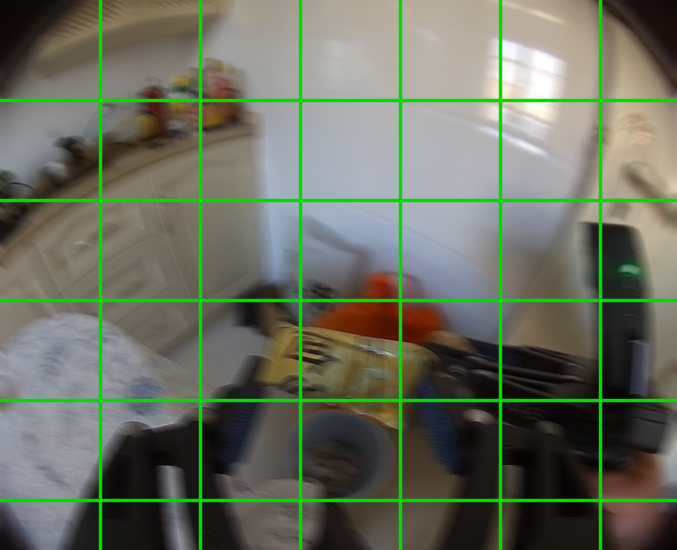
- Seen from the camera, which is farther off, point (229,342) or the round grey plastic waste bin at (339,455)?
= point (229,342)
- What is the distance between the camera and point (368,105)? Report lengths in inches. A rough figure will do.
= 20
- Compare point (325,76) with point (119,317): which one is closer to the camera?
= point (325,76)
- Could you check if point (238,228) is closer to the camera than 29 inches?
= Nope.
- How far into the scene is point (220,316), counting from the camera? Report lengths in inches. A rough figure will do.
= 44
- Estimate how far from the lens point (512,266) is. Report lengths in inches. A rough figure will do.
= 20
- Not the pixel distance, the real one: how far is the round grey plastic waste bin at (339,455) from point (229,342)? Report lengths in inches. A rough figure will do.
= 26
